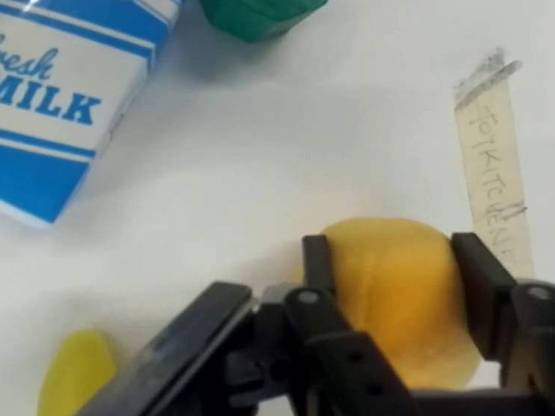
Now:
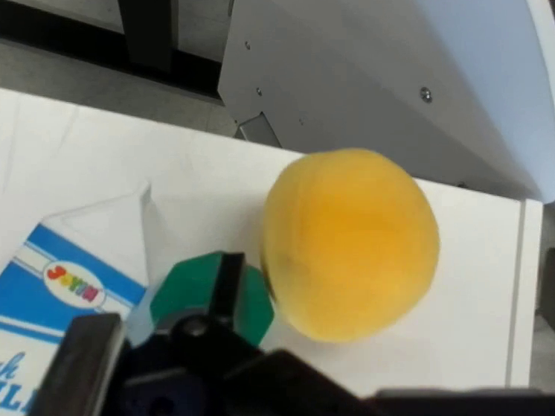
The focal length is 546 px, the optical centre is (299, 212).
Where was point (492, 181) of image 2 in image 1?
out of view
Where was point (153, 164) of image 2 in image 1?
out of view
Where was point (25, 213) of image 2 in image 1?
out of view
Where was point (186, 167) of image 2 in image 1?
out of view
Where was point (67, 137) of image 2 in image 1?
out of view
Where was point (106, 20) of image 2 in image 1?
out of view
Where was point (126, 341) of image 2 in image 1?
on the gripper
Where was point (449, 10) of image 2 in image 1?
out of view
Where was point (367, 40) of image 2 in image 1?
out of view
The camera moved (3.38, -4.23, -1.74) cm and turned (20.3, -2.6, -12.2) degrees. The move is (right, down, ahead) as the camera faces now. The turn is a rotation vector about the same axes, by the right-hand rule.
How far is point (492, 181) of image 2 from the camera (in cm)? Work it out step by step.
In image 1: out of view, so can't triangulate
Depth by eye ≈ 29.0 cm
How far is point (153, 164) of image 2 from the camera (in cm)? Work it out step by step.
In image 1: out of view, so can't triangulate
Depth by eye ≈ 22.6 cm
